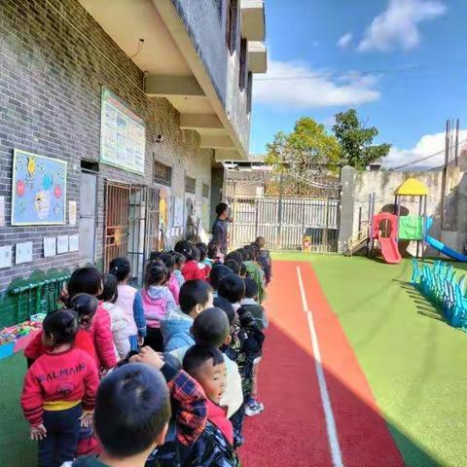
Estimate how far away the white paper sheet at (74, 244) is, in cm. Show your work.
Opposite edges: (73, 234), (73, 251)
Real size ~ 25.1 cm
Apparent size = 251 - 234 = 17 px
Focal length ~ 460 px
Depth = focal length * real size / apparent size = 460 * 25.1 / 17 = 679.2 cm
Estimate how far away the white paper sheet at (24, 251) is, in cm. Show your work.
Opposite edges: (23, 242), (23, 263)
Real size ~ 24.3 cm
Apparent size = 263 - 242 = 21 px
Depth = focal length * real size / apparent size = 460 * 24.3 / 21 = 532.3 cm
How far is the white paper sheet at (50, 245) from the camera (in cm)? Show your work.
Opposite edges: (49, 237), (49, 256)
Real size ~ 25.2 cm
Apparent size = 256 - 237 = 19 px
Depth = focal length * real size / apparent size = 460 * 25.2 / 19 = 610.1 cm
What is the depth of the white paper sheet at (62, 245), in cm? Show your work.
Opposite edges: (62, 235), (62, 253)
Real size ~ 24.5 cm
Apparent size = 253 - 235 = 18 px
Depth = focal length * real size / apparent size = 460 * 24.5 / 18 = 626.1 cm
